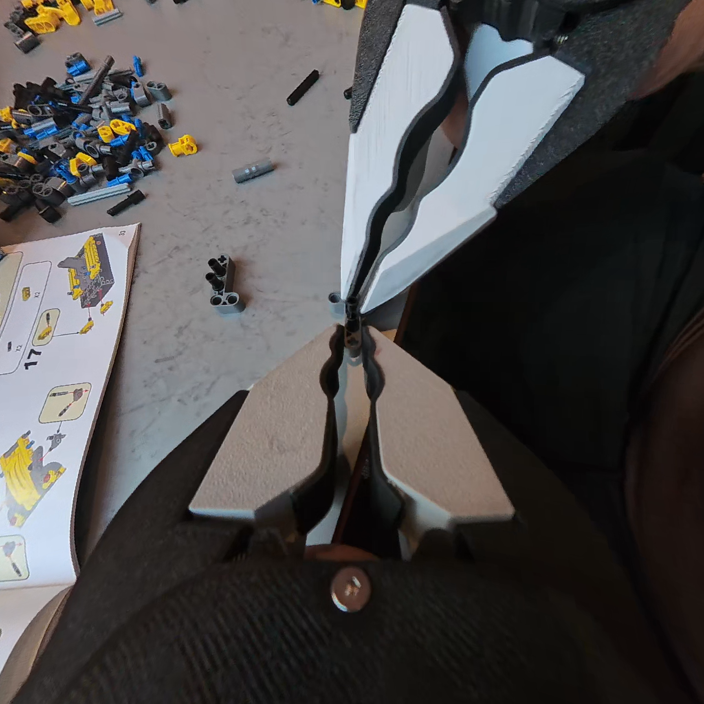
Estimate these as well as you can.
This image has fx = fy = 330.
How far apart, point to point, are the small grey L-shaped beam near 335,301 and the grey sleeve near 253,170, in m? 0.101 m
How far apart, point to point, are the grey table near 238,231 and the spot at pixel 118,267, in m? 0.069 m
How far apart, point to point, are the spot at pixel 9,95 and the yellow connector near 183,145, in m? 0.189 m
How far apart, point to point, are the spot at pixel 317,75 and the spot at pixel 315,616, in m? 0.284 m
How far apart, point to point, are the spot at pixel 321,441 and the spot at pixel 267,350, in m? 0.090 m
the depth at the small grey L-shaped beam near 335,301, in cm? 16.2 cm
